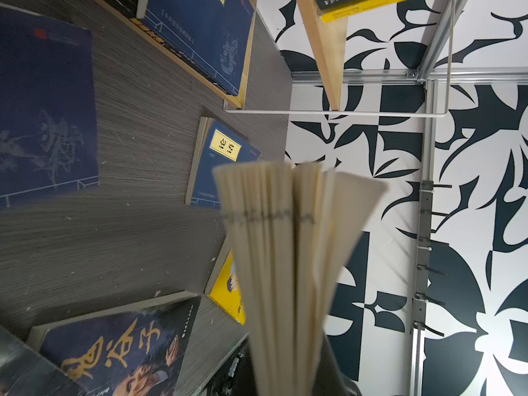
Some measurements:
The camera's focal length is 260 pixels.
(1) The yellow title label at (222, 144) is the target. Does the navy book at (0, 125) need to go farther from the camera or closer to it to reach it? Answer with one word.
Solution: Farther
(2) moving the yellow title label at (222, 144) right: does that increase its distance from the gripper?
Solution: No
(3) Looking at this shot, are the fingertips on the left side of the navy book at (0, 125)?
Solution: No
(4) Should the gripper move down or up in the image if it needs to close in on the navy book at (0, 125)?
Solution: Up
